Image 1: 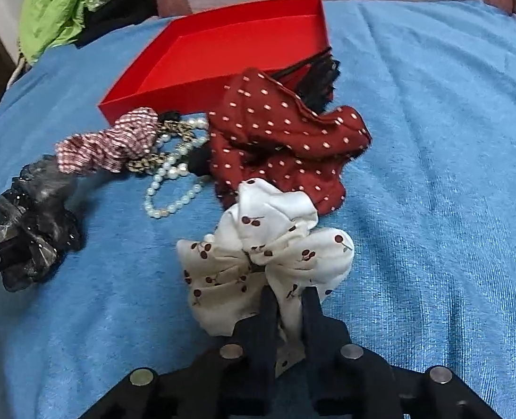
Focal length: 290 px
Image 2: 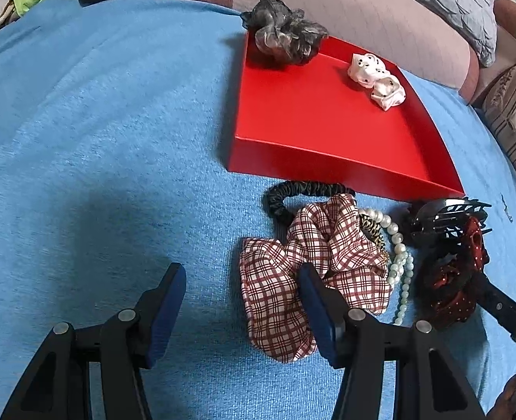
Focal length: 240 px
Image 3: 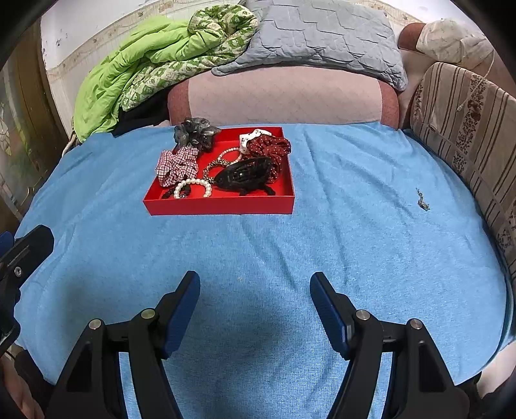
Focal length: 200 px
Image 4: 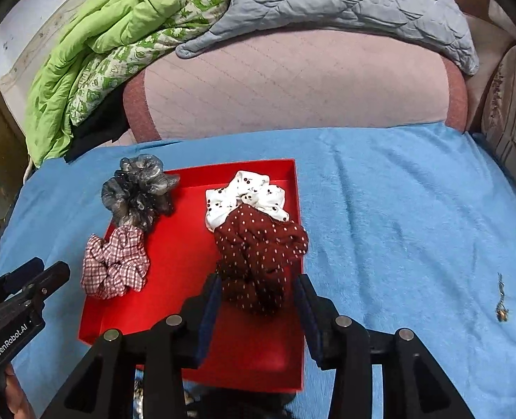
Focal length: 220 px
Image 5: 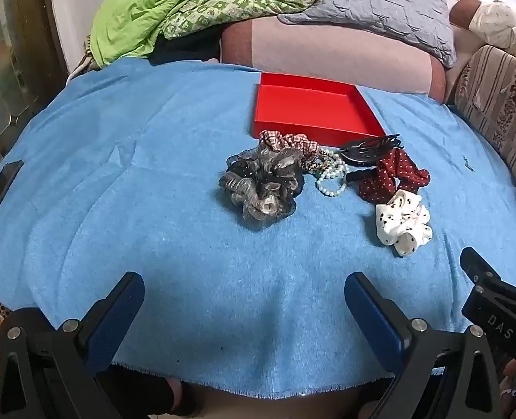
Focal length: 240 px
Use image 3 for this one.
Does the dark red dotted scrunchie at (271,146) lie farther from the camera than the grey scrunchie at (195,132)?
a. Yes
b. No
b
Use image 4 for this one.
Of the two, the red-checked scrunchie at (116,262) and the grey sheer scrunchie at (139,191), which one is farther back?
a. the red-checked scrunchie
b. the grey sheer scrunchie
b
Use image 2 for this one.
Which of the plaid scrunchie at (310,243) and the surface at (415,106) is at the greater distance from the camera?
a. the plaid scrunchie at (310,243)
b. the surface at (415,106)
b
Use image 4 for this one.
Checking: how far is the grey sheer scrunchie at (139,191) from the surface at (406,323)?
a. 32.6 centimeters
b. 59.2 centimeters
a
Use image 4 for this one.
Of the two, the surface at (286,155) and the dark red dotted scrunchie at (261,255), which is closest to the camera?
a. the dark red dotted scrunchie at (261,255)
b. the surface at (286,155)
a
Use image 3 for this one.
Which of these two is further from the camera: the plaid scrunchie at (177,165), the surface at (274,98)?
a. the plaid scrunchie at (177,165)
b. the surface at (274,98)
b
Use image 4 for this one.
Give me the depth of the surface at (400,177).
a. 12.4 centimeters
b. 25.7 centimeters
b
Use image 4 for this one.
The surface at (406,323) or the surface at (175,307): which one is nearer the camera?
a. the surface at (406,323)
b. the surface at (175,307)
a
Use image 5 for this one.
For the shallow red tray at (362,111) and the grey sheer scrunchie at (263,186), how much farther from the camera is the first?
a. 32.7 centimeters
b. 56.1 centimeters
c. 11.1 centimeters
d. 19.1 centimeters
d
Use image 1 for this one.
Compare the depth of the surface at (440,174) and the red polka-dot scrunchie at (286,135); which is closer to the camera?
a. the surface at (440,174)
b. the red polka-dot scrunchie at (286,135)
b
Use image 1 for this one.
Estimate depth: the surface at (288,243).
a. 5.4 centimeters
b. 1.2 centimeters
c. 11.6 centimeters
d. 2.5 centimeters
c
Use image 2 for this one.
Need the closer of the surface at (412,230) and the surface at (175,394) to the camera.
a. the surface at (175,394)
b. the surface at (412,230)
a
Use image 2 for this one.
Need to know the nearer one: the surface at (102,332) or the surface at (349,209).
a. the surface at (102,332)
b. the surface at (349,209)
a
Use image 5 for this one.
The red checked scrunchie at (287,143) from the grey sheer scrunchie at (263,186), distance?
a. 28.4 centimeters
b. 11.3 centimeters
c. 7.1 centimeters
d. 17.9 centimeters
c
